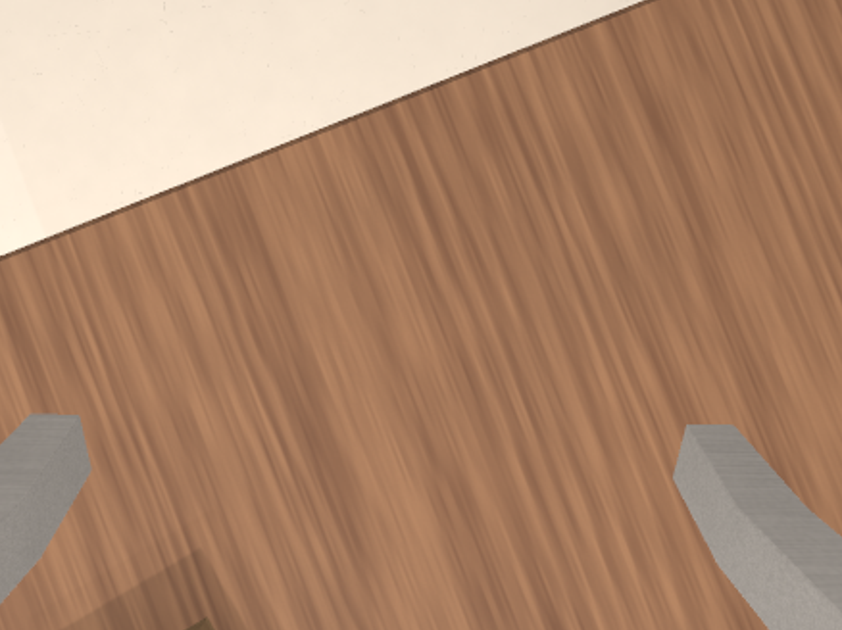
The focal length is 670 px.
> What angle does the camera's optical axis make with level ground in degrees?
87 degrees.
